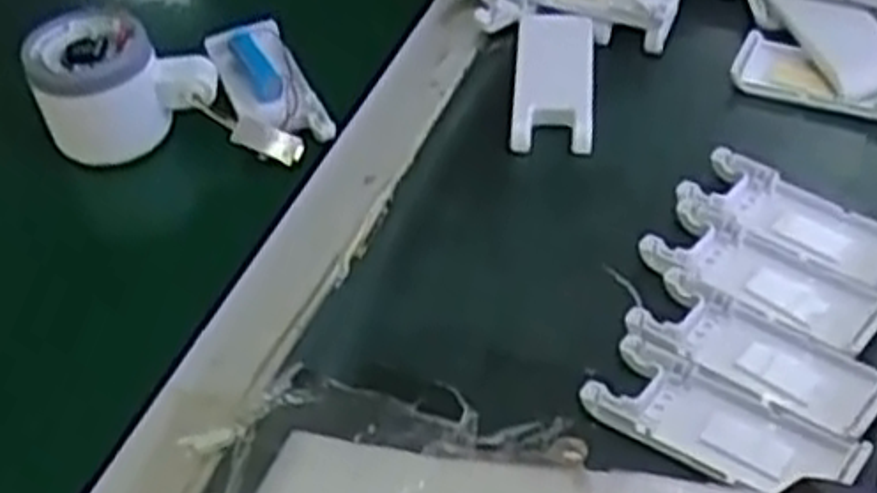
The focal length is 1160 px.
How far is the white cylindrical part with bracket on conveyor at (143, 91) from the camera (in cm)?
55.7
